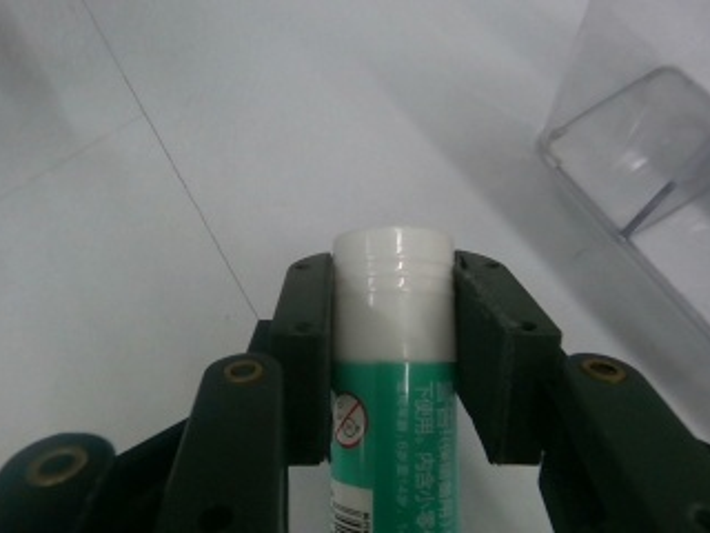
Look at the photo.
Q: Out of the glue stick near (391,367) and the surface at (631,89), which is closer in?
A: glue stick near (391,367)
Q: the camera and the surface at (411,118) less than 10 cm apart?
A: No
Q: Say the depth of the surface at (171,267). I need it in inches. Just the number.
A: 6.4
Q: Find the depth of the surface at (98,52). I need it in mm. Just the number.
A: 202
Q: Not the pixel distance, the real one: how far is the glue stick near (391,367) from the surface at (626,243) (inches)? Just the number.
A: 4.2
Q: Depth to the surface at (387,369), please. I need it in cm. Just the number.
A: 7.6
